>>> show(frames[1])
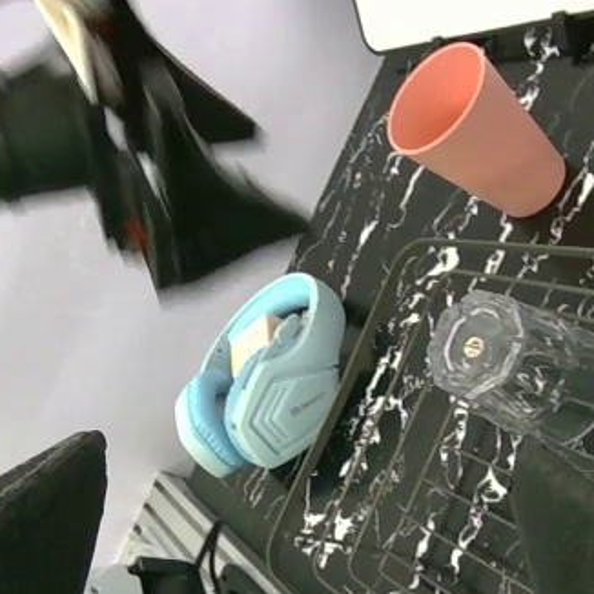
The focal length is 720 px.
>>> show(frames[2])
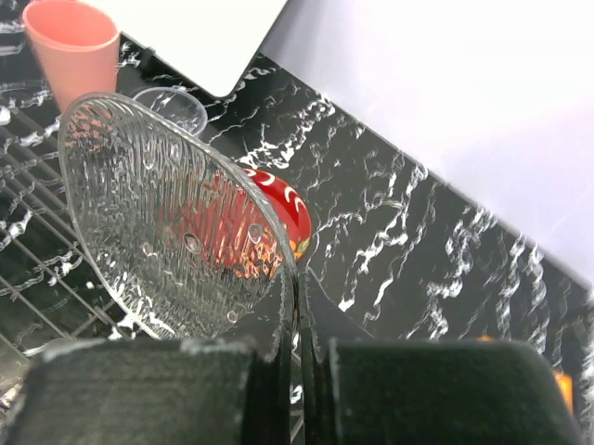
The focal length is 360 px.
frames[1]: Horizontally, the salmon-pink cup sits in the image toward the right.
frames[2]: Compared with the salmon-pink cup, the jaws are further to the right in the image.
